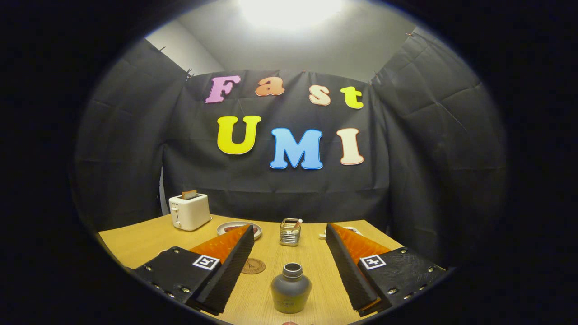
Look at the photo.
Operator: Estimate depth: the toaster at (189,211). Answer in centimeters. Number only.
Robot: 52.5
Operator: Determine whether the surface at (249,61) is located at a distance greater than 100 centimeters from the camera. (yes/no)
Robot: Yes
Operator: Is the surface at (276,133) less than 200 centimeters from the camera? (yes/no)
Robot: Yes
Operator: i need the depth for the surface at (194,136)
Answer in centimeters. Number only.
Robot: 95.8
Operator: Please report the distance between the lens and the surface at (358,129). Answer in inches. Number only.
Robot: 35.2
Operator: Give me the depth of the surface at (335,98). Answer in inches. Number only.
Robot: 38.2
